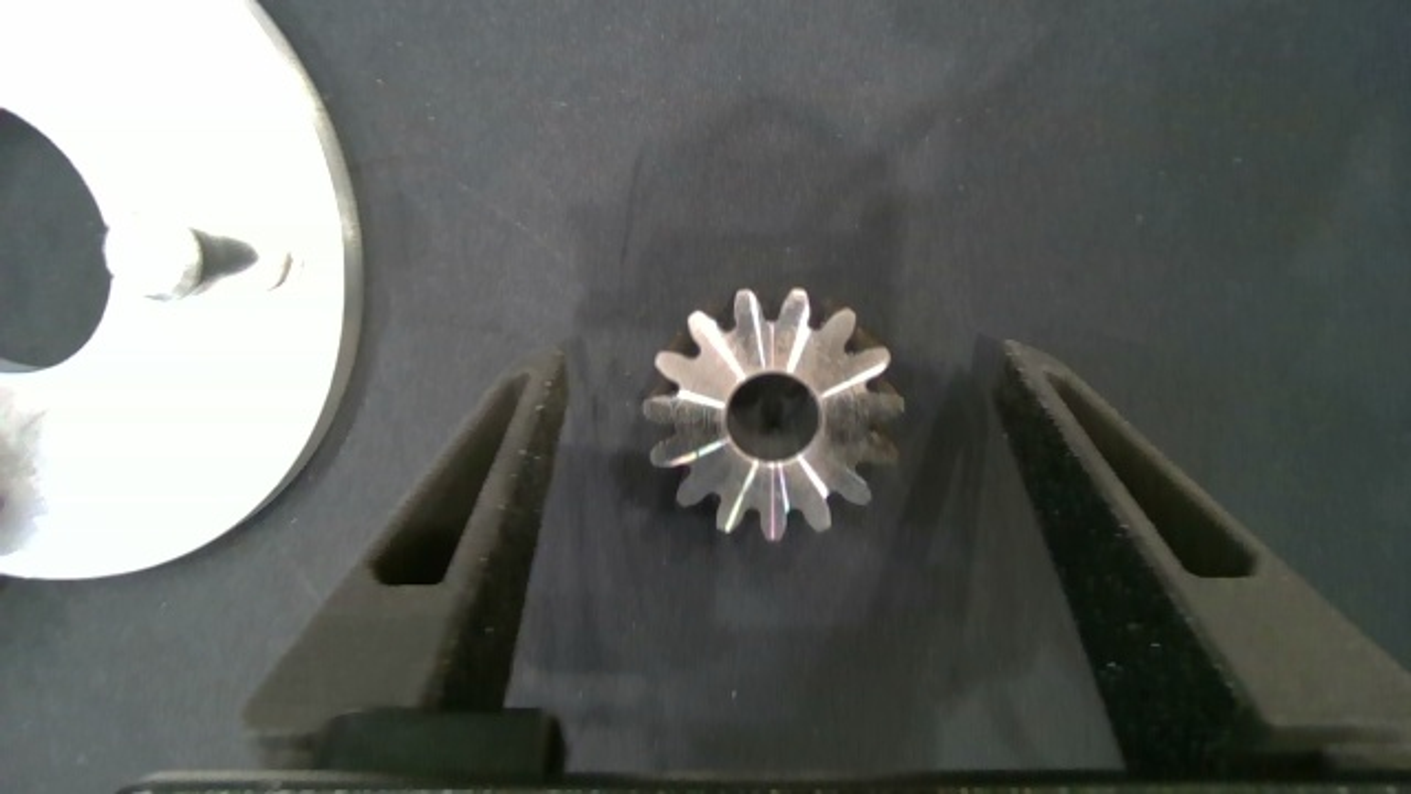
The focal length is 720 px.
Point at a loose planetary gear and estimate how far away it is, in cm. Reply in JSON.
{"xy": [774, 442], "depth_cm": 11.8}
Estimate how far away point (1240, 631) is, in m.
0.07
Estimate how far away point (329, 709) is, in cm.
6.4
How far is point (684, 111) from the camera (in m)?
0.13
